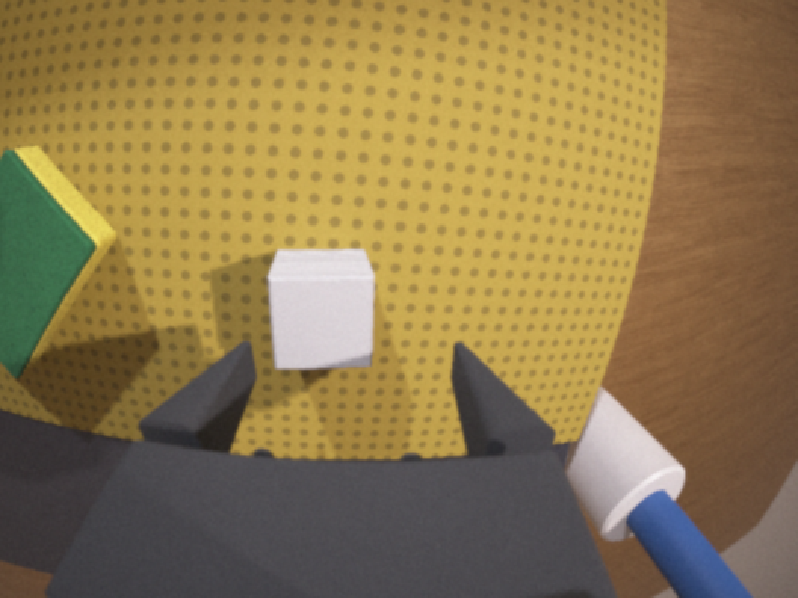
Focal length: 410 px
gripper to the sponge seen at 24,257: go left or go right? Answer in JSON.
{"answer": "left"}
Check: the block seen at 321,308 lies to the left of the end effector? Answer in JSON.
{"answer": true}
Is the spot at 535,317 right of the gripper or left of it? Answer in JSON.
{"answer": "right"}
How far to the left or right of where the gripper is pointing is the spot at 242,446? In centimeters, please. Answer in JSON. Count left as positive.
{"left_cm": 6.3}
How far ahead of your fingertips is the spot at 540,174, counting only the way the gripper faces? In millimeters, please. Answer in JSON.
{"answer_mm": 56}
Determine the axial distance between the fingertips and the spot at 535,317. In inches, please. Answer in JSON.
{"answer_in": 2.1}
